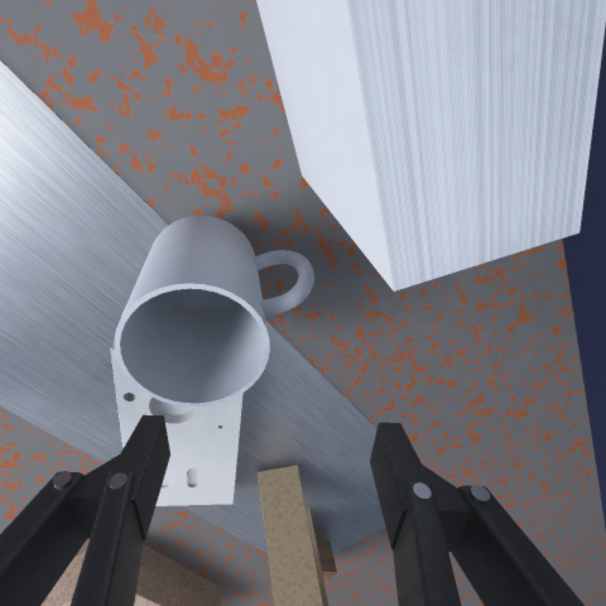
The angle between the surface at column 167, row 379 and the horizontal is 90 deg.
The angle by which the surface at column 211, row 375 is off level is 90 deg.
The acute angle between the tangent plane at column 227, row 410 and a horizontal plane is 0 deg.
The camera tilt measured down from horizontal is 58 deg.
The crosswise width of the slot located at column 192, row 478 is 1.1 cm.
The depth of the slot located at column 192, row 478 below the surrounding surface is 0.4 cm.
